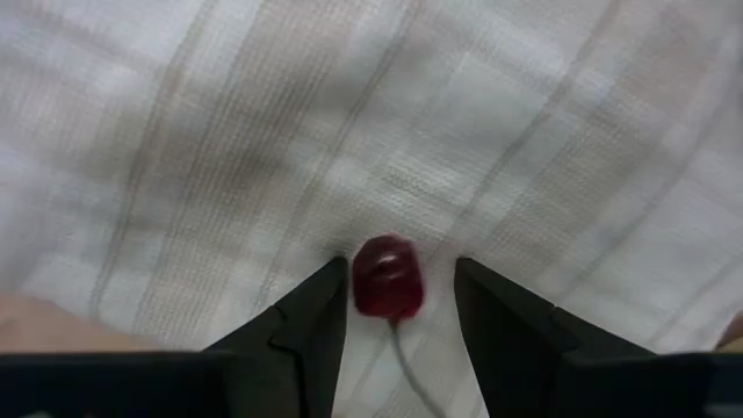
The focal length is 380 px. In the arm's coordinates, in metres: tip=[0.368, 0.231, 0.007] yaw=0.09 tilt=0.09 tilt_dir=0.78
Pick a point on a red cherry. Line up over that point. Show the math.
Red cherry: pixel (388, 279)
Going straight down, the gripper lands at: (408, 277)
Gap right in the image: about -0.007 m
Gap up in the image: about 0.007 m
Image right, in the arm's axes = (cos(yaw), sin(yaw)) = (cos(0.09), sin(0.09)) = (0.996, 0.090)
Image up, in the arm's axes = (-sin(yaw), cos(yaw)) = (-0.090, 0.996)
Move = gap right * image right + gap up * image up = -0.007 * (0.996, 0.090) + 0.007 * (-0.090, 0.996) = (-0.008, 0.006) m
Goal = tip + move = (0.368, 0.231) + (-0.008, 0.006) = (0.360, 0.237) m
Distance to move = sqrt((-0.008)^2 + 0.006^2) = 0.010 m
Lined up already (within 0.02 m)? 0.010 < 0.02, so yes
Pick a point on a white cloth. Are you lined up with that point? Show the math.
White cloth: pixel (238, 134)
Going straight down, the gripper lands at: (408, 277)
Gap right in the image: about -0.042 m
Gap up in the image: about 0.042 m
Image right, in the arm's axes = (cos(yaw), sin(yaw)) = (cos(0.09), sin(0.09)) = (0.996, 0.090)
Image up, in the arm's axes = (-sin(yaw), cos(yaw)) = (-0.090, 0.996)
Move = gap right * image right + gap up * image up = -0.042 * (0.996, 0.090) + 0.042 * (-0.090, 0.996) = (-0.046, 0.038) m
Goal = tip + move = (0.368, 0.231) + (-0.046, 0.038) = (0.322, 0.269) m
Distance to move = sqrt((-0.046)^2 + 0.038^2) = 0.060 m
Lined up (within 0.02 m)? 0.060 >= 0.02, so no
